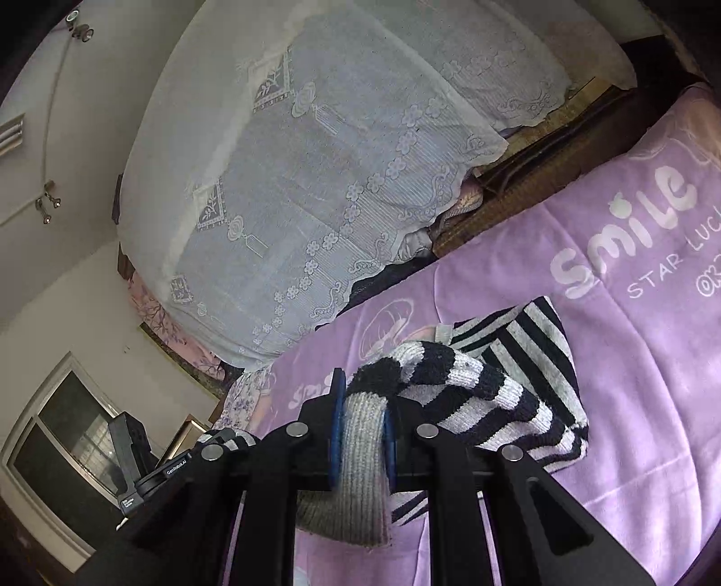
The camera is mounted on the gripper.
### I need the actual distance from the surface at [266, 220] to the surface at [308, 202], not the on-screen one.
15.3 cm

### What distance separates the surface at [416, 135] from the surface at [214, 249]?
72.7 cm

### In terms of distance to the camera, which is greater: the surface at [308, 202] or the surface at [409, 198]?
The surface at [308, 202]

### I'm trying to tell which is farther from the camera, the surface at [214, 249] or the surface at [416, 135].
The surface at [214, 249]

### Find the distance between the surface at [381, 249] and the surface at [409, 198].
16.4 cm

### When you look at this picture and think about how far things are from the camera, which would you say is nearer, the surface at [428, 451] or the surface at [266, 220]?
The surface at [428, 451]

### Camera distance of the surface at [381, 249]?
69.1 cm

